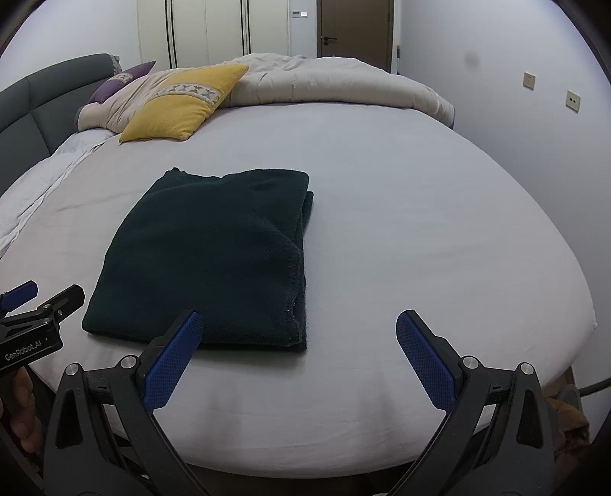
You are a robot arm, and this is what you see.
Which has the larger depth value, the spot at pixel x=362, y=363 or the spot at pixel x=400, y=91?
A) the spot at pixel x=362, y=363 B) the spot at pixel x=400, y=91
B)
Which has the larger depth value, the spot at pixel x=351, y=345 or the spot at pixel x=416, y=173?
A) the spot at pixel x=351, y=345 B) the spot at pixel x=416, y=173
B)
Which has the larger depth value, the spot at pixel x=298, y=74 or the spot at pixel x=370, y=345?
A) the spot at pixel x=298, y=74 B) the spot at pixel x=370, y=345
A)
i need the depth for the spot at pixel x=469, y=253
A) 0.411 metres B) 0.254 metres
B)
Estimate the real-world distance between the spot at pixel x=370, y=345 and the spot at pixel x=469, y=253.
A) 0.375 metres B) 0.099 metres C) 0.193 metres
C)
